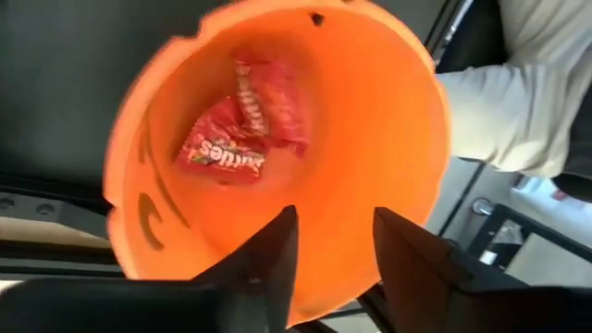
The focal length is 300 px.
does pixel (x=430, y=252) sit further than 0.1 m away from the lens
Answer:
no
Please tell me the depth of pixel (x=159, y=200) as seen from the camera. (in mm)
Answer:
180 mm
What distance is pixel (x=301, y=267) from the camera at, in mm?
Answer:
213 mm
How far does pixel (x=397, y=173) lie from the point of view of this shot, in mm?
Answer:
204 mm
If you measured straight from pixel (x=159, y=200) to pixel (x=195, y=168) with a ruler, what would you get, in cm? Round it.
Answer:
6 cm
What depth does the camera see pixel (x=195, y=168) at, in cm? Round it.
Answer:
24 cm
